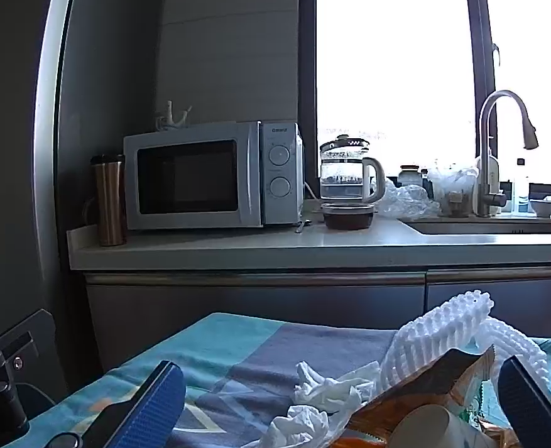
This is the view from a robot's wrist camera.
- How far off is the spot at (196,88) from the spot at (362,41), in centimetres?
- 62.9 cm
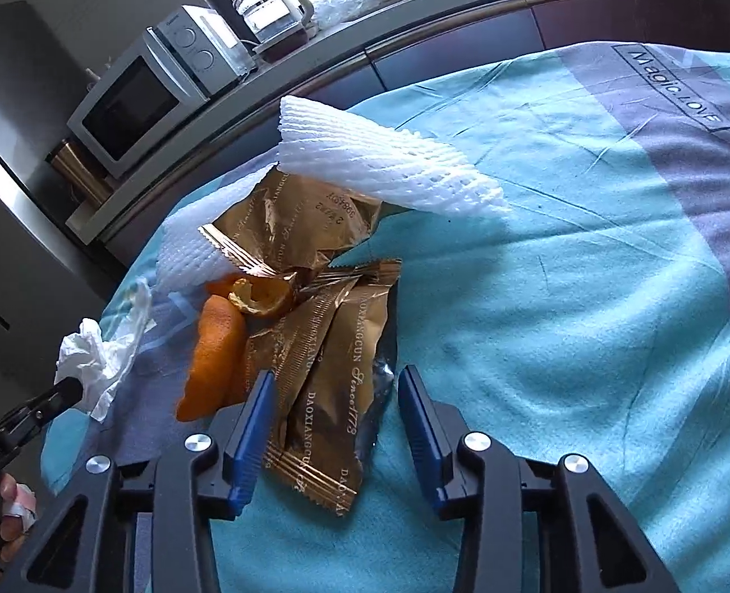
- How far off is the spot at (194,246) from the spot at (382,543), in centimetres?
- 20.7 cm
